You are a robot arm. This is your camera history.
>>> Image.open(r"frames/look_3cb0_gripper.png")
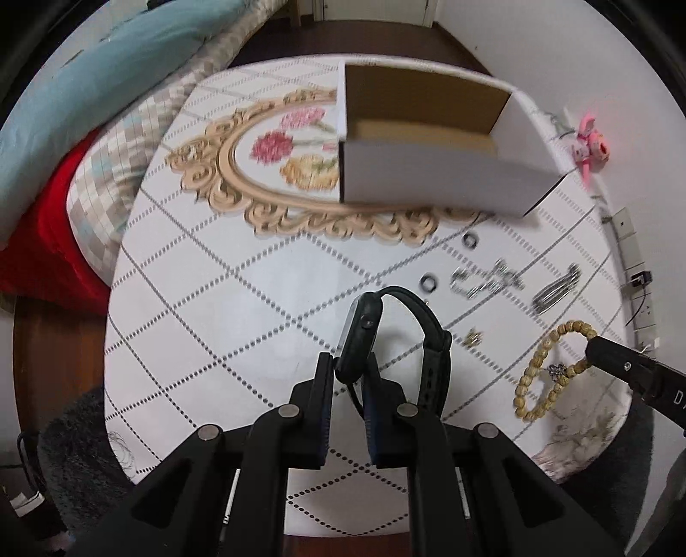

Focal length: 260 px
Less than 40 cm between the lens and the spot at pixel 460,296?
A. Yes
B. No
A.
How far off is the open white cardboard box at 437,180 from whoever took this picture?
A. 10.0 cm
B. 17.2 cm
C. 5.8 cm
B.
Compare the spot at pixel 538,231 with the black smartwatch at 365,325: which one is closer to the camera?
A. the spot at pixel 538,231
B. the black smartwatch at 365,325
B.
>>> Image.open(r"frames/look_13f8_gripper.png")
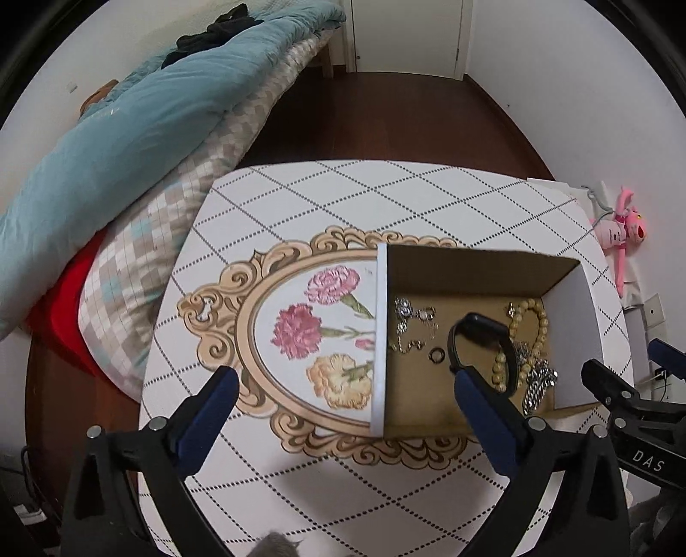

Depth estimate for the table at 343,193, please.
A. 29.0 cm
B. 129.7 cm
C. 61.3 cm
A.
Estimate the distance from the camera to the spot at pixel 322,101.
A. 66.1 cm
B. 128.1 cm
B.
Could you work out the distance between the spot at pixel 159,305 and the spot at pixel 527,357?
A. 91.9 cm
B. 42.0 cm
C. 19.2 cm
B.
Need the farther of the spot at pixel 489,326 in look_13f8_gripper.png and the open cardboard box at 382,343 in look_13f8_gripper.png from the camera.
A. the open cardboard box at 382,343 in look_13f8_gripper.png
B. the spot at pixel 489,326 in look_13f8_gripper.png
B.
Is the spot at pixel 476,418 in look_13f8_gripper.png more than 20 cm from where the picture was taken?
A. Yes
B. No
B.
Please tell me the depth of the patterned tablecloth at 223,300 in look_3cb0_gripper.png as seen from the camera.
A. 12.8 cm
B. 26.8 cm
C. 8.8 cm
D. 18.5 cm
D.
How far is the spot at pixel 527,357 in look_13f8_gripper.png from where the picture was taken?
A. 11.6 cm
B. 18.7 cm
B.
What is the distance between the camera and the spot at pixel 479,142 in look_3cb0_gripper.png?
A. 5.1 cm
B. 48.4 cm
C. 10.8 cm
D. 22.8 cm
D.
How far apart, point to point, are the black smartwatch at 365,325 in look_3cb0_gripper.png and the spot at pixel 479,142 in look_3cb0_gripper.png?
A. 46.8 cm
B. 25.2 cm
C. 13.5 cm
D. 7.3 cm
B.
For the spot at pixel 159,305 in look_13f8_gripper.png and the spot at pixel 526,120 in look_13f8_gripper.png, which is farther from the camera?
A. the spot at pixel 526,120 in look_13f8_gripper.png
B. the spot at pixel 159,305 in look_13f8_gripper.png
A.
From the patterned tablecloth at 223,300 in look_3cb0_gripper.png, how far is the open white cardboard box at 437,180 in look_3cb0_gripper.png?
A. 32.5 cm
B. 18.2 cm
B.
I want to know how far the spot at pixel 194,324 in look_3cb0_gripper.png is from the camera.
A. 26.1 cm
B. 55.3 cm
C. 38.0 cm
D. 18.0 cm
D.
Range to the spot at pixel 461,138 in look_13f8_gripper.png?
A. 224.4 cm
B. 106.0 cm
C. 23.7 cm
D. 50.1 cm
B.
